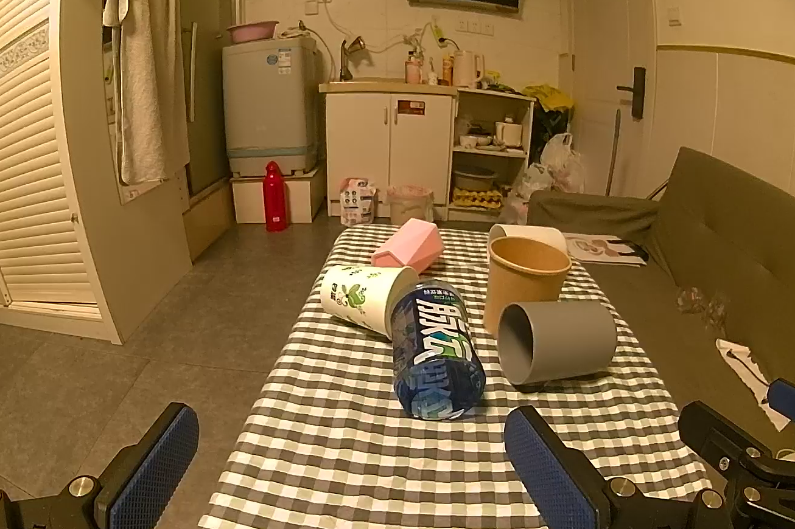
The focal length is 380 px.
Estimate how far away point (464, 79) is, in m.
1.822
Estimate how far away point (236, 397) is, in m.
0.964
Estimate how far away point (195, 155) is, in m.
1.653
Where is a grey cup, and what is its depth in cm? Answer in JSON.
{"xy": [545, 342], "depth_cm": 26.4}
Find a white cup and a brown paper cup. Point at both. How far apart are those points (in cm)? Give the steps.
White cup: pixel (362, 295), depth ~ 34.0 cm
Brown paper cup: pixel (528, 270), depth ~ 30.3 cm
Difference in the image plane ~ 14.7 cm
Depth difference = 34.0 - 30.3 = 3.7 cm
Straight-line distance = sqrt(difference in the image plane**2 + depth difference**2) = sqrt(14.7**2 + 3.7**2) = 15.2 cm
